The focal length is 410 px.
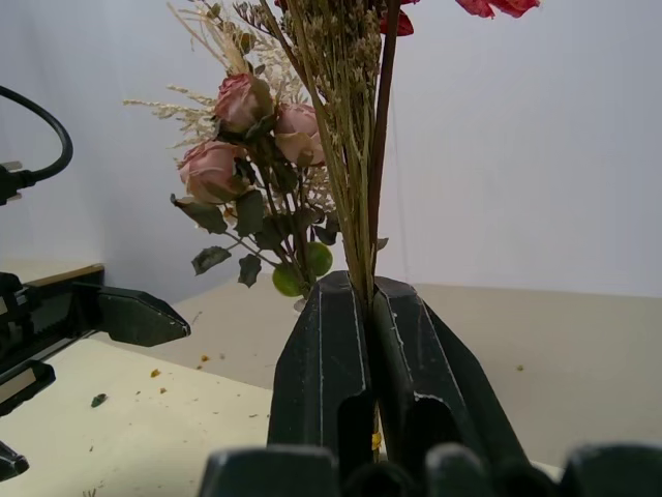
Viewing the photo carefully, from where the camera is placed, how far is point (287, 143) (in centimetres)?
24.7

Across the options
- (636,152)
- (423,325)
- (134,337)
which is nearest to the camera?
(423,325)

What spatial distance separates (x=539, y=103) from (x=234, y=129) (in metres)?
0.502

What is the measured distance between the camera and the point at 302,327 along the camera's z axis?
73 mm

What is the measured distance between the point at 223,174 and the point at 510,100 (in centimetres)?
50.4

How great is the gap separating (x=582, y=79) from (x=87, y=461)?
713 mm

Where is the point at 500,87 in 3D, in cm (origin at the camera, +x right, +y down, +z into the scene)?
(25.1, -23.1, 59.4)

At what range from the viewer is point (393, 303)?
0.077 metres

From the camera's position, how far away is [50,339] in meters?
0.194

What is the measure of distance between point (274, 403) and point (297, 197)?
0.217 meters

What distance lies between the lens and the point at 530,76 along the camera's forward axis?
22.43 inches

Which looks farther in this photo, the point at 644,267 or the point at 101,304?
the point at 644,267

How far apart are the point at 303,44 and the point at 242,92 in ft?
0.509

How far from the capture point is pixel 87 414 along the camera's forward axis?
0.442 meters

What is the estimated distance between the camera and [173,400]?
45.3 centimetres

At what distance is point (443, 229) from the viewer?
0.698 metres

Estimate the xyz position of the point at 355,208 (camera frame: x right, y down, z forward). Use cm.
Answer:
(0.6, -0.8, 8.8)

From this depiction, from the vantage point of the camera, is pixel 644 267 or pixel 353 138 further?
pixel 644 267

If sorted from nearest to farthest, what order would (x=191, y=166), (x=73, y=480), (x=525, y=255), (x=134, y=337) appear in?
(x=134, y=337), (x=191, y=166), (x=73, y=480), (x=525, y=255)

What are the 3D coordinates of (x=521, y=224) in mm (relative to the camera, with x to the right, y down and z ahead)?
(299, -34, 629)

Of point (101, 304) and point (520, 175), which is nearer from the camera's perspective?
point (101, 304)

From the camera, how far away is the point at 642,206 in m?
0.544

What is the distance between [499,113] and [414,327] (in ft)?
2.037
